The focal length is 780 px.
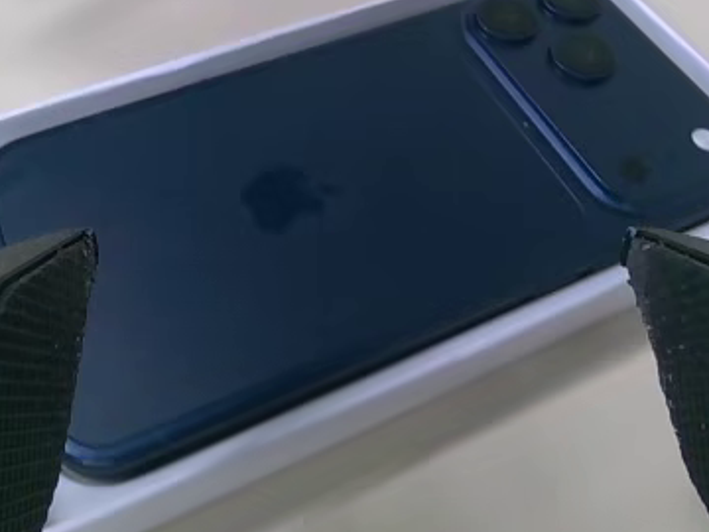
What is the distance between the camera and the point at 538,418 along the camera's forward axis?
0.486 ft

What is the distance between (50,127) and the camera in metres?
0.167

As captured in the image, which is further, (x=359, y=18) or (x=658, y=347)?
(x=359, y=18)

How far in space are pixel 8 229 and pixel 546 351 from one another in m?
0.108

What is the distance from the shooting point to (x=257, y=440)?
0.136 metres

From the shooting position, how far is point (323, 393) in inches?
5.51

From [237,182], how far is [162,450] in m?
0.056

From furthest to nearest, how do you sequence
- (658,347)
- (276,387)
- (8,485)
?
(276,387) > (658,347) > (8,485)

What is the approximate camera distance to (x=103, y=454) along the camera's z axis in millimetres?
127

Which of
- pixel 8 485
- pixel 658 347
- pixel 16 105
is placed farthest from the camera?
pixel 16 105

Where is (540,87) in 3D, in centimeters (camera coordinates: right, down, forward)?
(4.2, -4.0, 17.5)

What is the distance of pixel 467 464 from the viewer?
5.67 inches

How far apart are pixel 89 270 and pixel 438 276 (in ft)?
0.237

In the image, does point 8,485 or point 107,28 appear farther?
point 107,28

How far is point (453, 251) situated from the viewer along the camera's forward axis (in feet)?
0.503

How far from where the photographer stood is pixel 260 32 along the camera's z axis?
0.201 metres

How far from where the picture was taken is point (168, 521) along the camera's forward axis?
0.442ft

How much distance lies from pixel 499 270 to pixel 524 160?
1.12 inches

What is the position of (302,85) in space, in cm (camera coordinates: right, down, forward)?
(-1.2, -4.1, 17.4)

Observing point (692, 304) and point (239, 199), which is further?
point (239, 199)

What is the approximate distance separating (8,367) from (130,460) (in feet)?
0.202

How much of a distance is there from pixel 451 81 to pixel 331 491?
93mm

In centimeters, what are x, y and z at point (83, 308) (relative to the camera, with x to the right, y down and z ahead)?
(-3.3, 0.5, 9.4)
